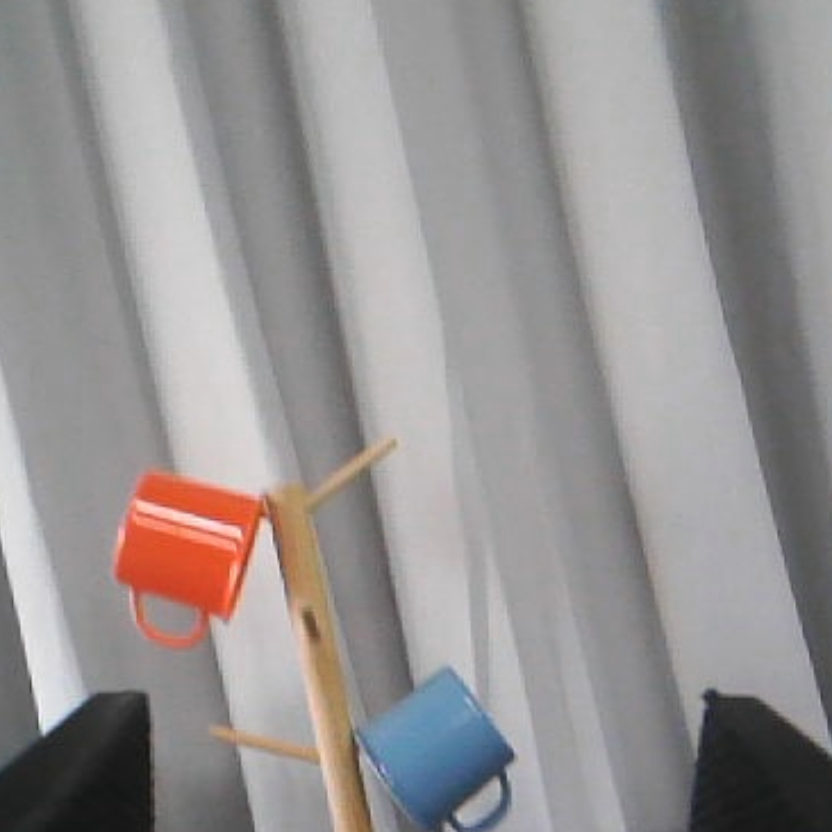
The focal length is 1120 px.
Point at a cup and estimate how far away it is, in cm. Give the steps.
Location: (187, 530)
Endpoints: (117, 543), (242, 580)
Apparent size = sqrt((242 - 117)^2 + (580 - 543)^2) = 130 px
Real size ≈ 7.1 cm
Depth = focal length * real size / apparent size = 1120 * 7.1 / 130 = 61.2 cm
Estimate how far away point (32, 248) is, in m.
0.785
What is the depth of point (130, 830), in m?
0.105
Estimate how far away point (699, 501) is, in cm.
78.4
